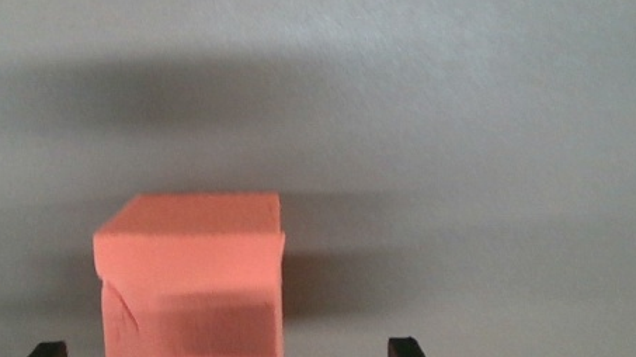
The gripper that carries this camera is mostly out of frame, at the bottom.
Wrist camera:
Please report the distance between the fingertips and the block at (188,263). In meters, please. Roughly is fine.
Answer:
0.03 m away.
